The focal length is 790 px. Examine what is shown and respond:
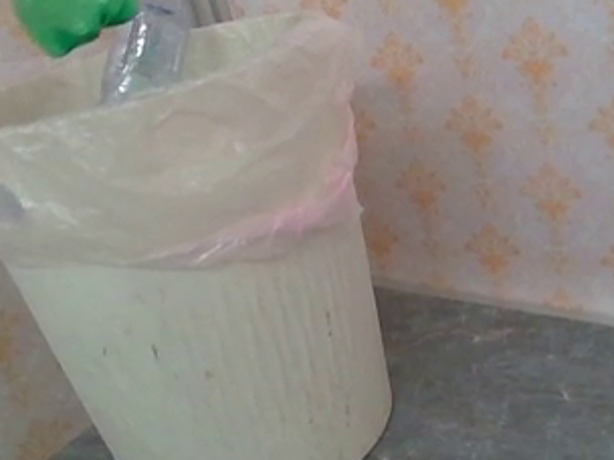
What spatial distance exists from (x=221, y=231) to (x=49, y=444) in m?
0.43

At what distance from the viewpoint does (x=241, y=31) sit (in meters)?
0.64

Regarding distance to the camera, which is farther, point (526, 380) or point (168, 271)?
point (526, 380)

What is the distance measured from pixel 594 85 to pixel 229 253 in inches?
13.31

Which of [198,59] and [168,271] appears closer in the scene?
[168,271]

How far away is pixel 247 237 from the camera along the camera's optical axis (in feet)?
1.50

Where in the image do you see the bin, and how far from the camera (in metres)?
(209, 335), 0.479 metres

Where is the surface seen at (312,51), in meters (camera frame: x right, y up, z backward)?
(0.004, 0.102, -0.459)

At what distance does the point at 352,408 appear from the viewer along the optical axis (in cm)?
55.2

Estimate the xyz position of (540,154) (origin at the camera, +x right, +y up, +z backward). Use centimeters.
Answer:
(20.2, 6.5, -67.2)

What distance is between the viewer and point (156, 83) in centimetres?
66.5

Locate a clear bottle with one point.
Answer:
(144, 53)

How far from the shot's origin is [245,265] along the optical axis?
18.37 inches

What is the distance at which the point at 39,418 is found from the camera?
2.501 feet

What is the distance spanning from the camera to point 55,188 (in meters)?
0.43

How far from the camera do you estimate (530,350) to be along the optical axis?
641mm

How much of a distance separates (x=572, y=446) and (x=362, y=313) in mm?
171

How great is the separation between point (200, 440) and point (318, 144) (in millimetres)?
206

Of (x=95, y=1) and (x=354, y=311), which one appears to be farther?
(x=354, y=311)
